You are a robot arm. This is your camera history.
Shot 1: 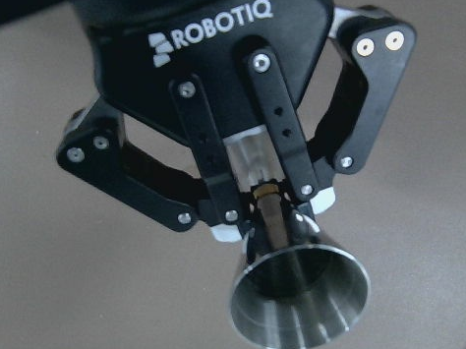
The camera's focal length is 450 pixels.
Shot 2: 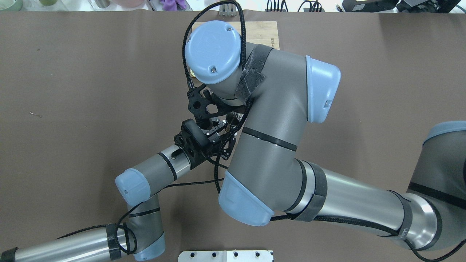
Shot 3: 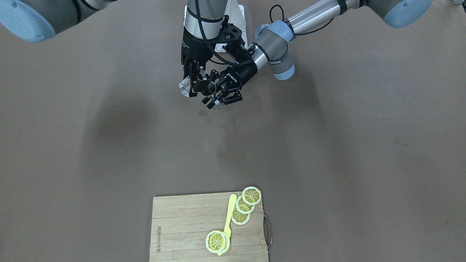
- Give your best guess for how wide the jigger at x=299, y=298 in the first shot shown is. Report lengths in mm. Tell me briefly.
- Probably around 45 millimetres.
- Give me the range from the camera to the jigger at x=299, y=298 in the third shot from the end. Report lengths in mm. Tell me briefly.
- 173 millimetres or so.
